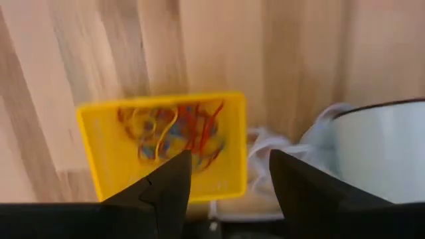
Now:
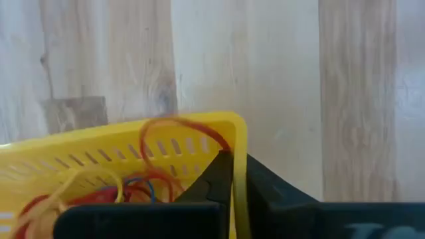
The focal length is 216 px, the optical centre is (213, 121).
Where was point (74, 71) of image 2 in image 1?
out of view
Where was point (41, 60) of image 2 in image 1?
out of view
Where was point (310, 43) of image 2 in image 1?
out of view
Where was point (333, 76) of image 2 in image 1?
out of view
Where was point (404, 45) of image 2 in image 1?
out of view
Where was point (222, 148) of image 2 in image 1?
on the gripper
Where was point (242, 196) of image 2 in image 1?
on the gripper
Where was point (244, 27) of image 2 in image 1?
out of view
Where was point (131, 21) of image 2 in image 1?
out of view
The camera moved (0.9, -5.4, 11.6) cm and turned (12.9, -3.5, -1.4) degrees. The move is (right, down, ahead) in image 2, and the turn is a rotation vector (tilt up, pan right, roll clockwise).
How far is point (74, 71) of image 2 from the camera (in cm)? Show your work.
Match in image 1: out of view, so can't triangulate
Estimated depth ~ 12.7 cm
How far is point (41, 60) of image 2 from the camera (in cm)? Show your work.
Match in image 1: out of view, so can't triangulate
Estimated depth ~ 12.6 cm
